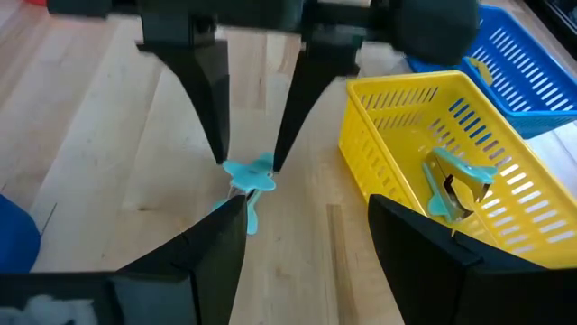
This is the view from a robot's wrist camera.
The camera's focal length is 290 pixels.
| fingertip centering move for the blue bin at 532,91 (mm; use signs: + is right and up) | [+231, +19] |
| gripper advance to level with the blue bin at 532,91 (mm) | 197 |
